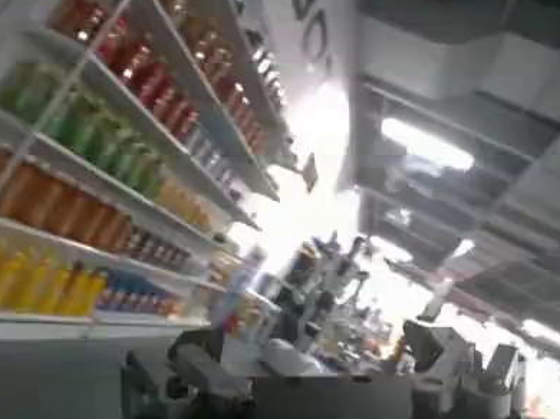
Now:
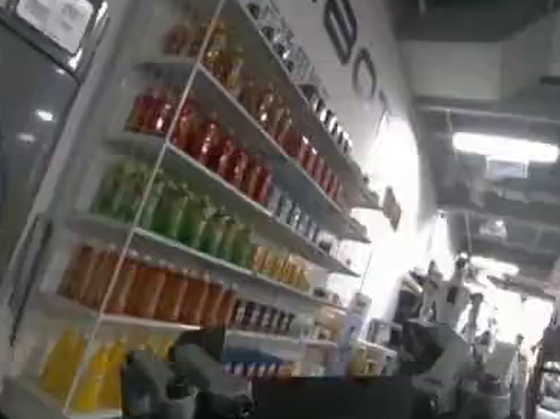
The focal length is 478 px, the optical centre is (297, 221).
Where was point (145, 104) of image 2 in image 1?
[75, 3]
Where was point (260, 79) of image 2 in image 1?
[206, 13]
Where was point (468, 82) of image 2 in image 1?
[411, 74]
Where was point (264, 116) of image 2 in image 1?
[202, 53]
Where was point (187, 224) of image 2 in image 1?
[95, 142]
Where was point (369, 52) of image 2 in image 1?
[326, 15]
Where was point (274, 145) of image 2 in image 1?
[206, 85]
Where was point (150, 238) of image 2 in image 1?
[51, 147]
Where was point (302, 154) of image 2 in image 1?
[232, 100]
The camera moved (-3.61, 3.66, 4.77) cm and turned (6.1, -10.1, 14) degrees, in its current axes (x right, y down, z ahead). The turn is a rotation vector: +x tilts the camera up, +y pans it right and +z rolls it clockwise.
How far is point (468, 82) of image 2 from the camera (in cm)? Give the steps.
Match in image 1: (411, 74)
Lens distortion: small
Corrected for the turn = (411, 74) rotated by (-6.1, 10.1, -14) degrees = (464, 88)
Shift in y = 88 - 82 = 6 px, too small to triangulate
Estimated depth: about 458.6 cm
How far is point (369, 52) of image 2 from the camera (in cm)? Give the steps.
Match in image 1: (326, 15)
Lens distortion: small
Corrected for the turn = (326, 15) rotated by (-6.1, 10.1, -14) degrees = (365, 59)
Shift in y = 59 - 52 = 7 px, too small to triangulate
Estimated depth: about 396.7 cm
